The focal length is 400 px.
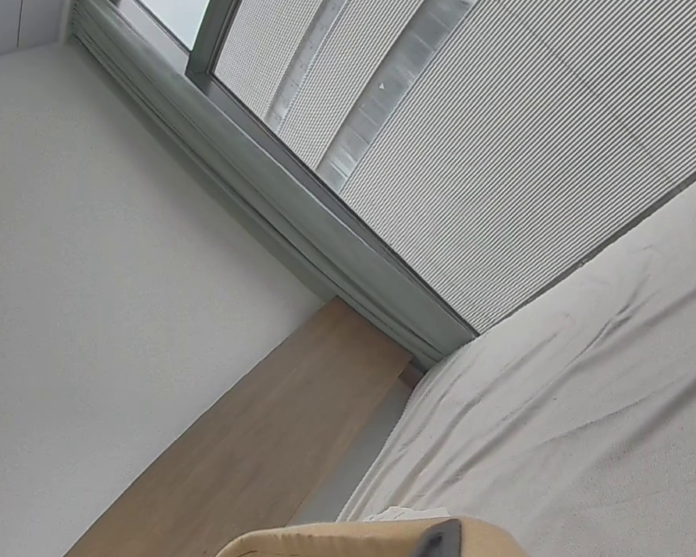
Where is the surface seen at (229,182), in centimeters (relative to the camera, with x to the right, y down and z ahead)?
(-47.1, -37.5, 161.4)

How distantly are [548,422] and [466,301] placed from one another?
917mm

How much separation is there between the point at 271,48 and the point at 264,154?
0.422m

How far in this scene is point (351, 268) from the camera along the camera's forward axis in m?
1.479

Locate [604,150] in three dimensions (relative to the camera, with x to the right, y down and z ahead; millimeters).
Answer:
(697, -382, 963)

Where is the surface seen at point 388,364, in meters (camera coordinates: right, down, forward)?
(0.144, 0.323, 1.506)

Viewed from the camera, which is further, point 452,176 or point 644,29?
point 452,176

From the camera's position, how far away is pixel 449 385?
1175mm

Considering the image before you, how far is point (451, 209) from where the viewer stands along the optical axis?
52.62 inches

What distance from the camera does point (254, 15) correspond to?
1.476 m

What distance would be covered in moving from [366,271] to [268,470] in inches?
28.76

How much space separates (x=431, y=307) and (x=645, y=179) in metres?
0.826

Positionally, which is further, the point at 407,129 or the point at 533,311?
the point at 407,129

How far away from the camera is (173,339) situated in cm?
131.5

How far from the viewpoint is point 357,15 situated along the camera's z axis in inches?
48.83

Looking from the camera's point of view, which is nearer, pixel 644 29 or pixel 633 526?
pixel 633 526

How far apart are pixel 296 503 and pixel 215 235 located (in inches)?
41.30

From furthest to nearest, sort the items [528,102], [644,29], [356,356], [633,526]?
1. [356,356]
2. [528,102]
3. [644,29]
4. [633,526]

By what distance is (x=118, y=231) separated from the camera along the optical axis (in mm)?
1460

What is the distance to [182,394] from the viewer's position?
48.04 inches

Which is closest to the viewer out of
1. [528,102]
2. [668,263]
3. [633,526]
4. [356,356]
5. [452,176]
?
[633,526]

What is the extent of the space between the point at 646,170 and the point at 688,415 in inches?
35.00

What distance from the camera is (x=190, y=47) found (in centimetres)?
175.0
